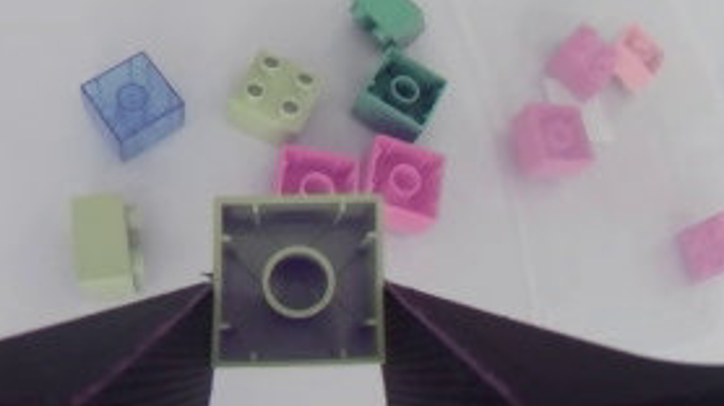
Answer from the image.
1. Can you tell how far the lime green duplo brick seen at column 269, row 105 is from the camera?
About 243 millimeters
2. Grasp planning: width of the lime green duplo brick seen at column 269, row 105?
About 31 millimeters
